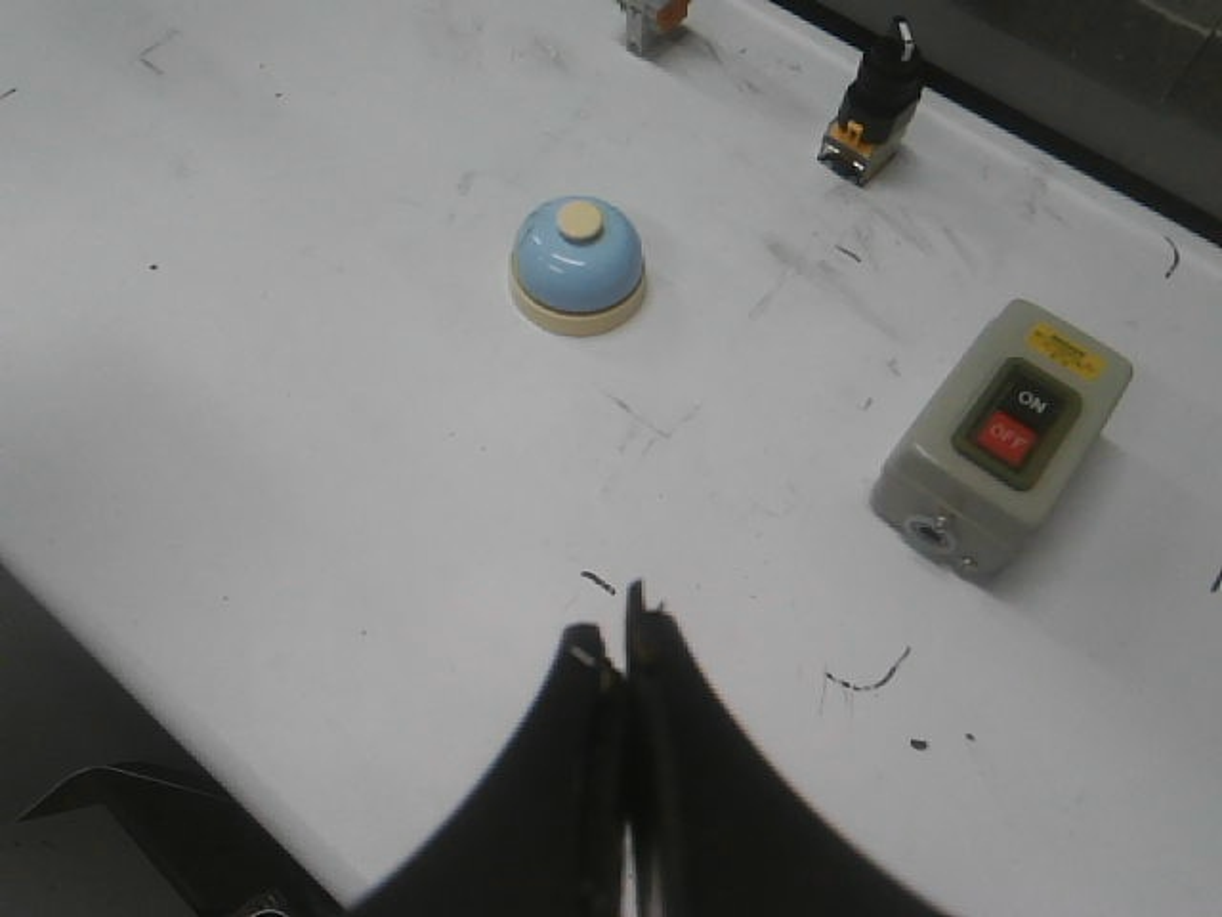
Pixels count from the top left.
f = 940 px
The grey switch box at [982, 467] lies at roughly 0.34 m from the camera.
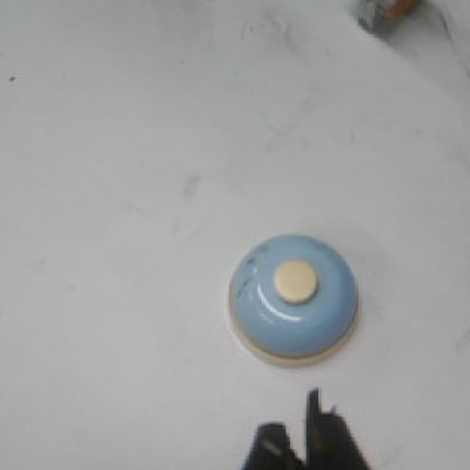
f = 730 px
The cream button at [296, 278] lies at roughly 0.32 m from the camera.
